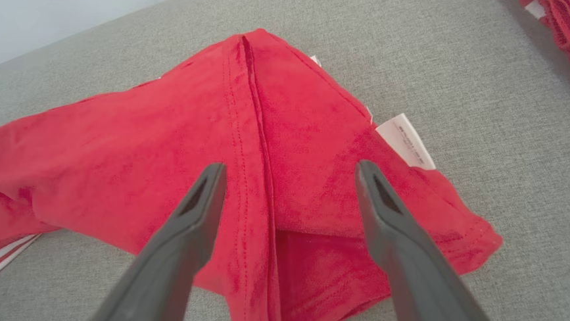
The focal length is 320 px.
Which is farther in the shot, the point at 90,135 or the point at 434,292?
the point at 90,135

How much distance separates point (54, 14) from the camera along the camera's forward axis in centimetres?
59.5

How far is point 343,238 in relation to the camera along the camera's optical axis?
17.2 centimetres

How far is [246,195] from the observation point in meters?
0.179

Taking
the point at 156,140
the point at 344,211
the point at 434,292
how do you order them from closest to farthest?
the point at 434,292 → the point at 344,211 → the point at 156,140

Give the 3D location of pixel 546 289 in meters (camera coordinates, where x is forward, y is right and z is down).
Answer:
(0.146, 0.128, 0.064)

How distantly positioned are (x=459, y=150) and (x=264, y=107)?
4.80 inches

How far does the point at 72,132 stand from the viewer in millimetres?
229

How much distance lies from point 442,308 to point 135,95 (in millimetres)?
231

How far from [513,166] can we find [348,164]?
0.321 feet

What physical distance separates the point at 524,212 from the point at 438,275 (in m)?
0.138

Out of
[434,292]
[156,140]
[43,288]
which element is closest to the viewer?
[434,292]

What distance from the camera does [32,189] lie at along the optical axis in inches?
8.98

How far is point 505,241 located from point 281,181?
0.122 meters

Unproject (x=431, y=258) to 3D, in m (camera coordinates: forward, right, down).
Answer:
(0.068, 0.032, 0.021)

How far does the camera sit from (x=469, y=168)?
0.181 meters

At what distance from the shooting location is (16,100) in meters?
0.371

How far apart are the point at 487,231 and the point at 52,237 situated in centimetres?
29.1

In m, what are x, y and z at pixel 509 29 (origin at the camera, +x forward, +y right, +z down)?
(0.219, 0.162, -0.095)

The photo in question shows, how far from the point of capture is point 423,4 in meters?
0.255

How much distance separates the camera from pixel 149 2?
58.2 centimetres

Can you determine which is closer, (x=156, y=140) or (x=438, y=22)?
(x=156, y=140)

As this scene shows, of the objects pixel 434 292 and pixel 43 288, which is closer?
pixel 434 292
